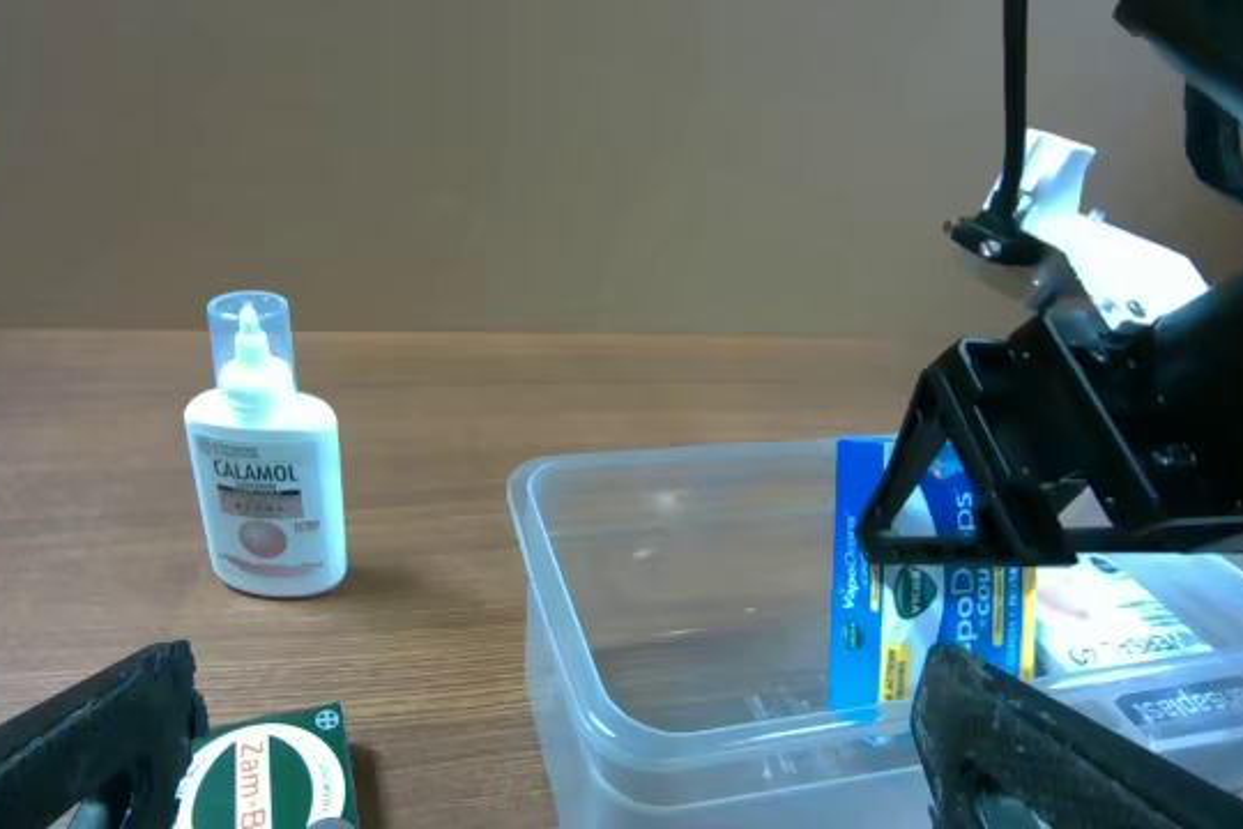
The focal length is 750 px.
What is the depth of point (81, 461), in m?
0.422
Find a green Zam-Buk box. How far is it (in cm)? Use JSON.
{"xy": [270, 781], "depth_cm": 23.6}
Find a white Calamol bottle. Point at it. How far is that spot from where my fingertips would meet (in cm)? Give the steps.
Where the fingertips would meet: pixel (553, 681), depth ≈ 9.5 cm
White Calamol bottle: pixel (261, 427), depth ≈ 29.4 cm
Forward = object depth - fingertip depth = 29.4 - 9.5 = 19.9 cm
Right of the fingertips ≈ -11.7 cm
Down from the fingertips ≈ -2.9 cm
Total distance = √(forward² + right² + down²) = √(19.9² + (-11.7)² + (-2.9)²) = 23.3 cm
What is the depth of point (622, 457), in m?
0.303
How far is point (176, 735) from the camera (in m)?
0.090
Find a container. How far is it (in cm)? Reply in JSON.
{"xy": [675, 537], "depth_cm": 32.8}
